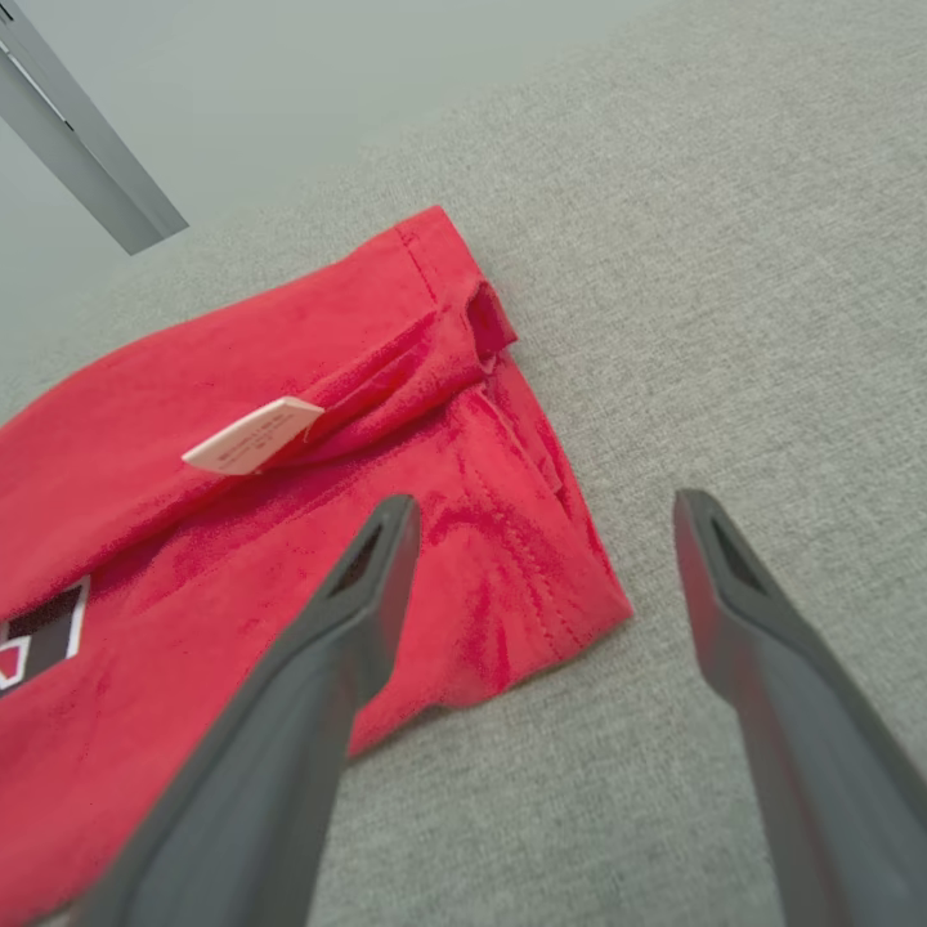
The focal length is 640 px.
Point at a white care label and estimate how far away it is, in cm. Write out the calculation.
Location: (250, 439)
Endpoints: (206, 469), (310, 404)
Span in the image = √((310 − 206)² + (469 − 404)²) = 123 px
True span ≈ 3.1 cm
Depth = focal length × true span ÷ span in the image = 640 × 3.1 ÷ 123 = 16.1 cm
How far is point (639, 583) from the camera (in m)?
0.140
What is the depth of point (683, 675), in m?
0.127
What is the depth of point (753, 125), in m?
0.235
